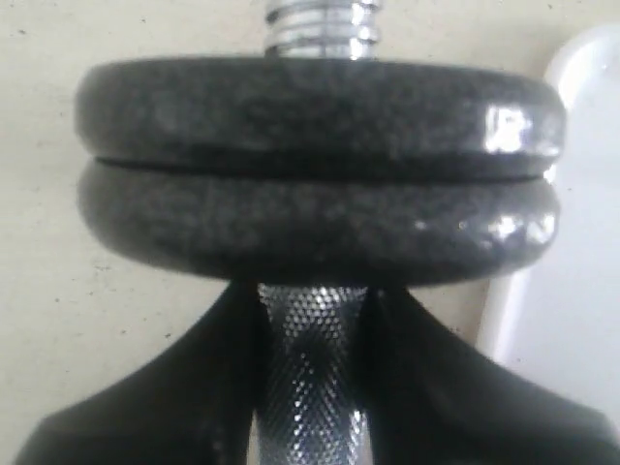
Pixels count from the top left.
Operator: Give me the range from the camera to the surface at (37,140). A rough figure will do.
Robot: That's 161 millimetres.
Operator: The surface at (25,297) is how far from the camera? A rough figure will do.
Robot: Around 157 millimetres.
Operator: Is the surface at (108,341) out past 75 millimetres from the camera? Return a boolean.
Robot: true
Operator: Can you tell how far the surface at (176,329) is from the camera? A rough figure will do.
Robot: I'd estimate 165 millimetres.
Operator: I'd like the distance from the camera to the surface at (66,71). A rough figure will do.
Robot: 165 millimetres, roughly.
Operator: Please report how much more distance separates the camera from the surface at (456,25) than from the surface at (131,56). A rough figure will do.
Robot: 26 millimetres more distance.
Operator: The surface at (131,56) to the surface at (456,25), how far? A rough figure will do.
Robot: It comes to 127 millimetres.
